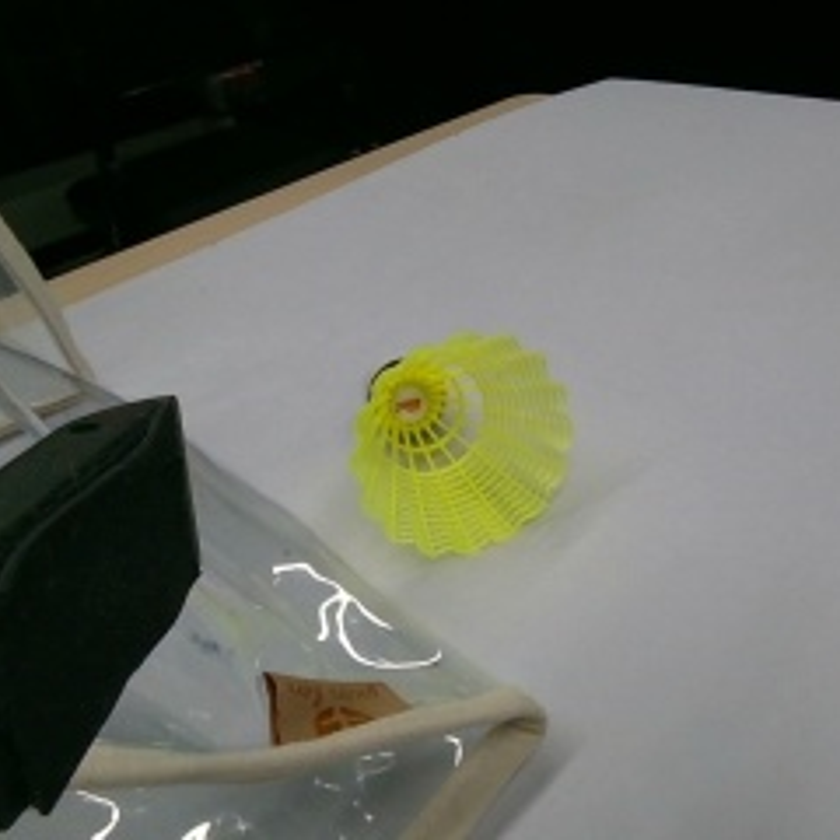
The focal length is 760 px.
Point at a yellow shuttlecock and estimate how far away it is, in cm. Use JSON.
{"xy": [498, 439], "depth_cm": 23.9}
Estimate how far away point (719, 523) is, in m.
0.23
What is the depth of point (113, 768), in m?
0.12
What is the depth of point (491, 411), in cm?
23.6
